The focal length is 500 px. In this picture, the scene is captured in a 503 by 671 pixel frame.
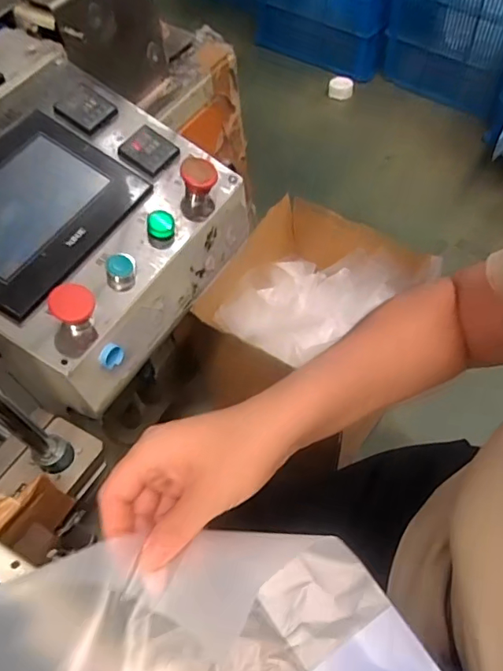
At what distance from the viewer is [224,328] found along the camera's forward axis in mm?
1035

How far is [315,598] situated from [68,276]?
391 mm

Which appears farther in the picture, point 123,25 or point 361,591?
point 123,25

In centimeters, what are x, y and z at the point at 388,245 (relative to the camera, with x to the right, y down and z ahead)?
(29.0, -16.5, 104.7)

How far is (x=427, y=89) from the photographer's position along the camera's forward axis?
2.138 meters

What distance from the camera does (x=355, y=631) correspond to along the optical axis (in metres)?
0.261

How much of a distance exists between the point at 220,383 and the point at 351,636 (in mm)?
823

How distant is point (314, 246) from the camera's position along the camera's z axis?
115.8 centimetres

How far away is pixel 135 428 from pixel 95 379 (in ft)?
1.694

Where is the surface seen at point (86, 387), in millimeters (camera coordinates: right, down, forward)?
(-160, 62, 510)

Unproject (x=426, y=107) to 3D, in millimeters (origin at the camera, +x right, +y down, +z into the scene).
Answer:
(716, -860, 2116)

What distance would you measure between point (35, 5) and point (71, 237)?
0.343 metres

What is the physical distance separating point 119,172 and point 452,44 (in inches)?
72.52

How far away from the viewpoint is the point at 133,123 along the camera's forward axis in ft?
2.039

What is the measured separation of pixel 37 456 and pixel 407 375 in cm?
33.9

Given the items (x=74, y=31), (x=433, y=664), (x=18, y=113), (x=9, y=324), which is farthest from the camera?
(x=74, y=31)

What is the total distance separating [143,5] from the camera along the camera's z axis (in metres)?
0.798

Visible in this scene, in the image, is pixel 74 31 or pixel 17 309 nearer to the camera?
pixel 17 309

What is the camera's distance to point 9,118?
0.608 m

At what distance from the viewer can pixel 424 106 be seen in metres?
2.119

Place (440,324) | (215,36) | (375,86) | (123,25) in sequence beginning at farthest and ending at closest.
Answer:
1. (375,86)
2. (215,36)
3. (123,25)
4. (440,324)

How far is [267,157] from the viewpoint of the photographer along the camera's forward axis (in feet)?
6.594

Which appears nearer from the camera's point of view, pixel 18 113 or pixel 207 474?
pixel 207 474
